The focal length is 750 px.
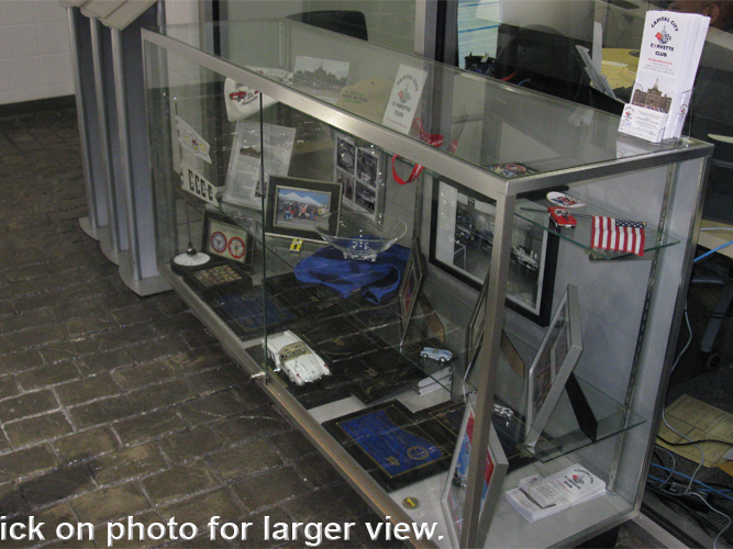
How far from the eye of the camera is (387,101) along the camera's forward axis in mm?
1997

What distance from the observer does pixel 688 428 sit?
2.40 m

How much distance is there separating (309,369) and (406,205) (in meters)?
0.65

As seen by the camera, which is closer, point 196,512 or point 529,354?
point 529,354

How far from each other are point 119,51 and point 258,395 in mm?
1609

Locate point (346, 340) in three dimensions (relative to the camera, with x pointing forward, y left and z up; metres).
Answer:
(2.53, 0.07, -0.22)

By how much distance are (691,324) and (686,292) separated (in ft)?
2.09

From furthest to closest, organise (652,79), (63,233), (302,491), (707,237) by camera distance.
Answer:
(63,233) → (302,491) → (707,237) → (652,79)

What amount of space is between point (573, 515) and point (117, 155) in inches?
108

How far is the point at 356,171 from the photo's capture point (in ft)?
7.78

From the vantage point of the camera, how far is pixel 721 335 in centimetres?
240

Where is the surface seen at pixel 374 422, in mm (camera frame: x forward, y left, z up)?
(2360, -24, -464)

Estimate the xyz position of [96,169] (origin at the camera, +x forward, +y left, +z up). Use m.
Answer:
(4.07, 1.47, 0.57)

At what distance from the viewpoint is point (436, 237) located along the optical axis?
2320 mm

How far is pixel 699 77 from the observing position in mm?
2041

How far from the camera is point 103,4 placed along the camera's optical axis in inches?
132

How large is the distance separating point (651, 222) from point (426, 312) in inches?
29.8

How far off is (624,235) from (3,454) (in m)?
2.16

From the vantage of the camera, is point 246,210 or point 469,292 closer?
point 469,292

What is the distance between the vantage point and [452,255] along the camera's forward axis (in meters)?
2.25

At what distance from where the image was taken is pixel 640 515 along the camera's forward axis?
88.6 inches

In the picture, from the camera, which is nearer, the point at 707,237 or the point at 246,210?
the point at 707,237

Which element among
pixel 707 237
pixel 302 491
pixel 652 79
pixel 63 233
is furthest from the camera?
pixel 63 233
